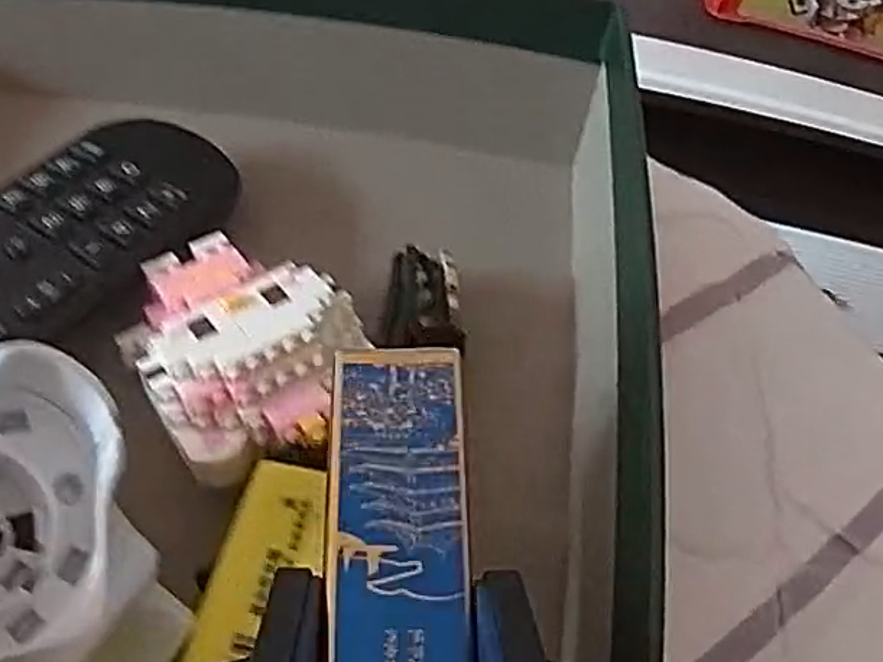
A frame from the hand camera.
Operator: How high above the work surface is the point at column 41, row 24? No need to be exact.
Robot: approx. 1 inch
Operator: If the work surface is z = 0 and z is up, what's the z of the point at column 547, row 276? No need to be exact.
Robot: approx. 0 inches
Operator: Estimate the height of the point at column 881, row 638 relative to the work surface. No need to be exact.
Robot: approx. 0 inches
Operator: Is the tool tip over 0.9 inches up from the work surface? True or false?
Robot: true
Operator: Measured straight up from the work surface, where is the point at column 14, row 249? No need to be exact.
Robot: approx. 1 inch
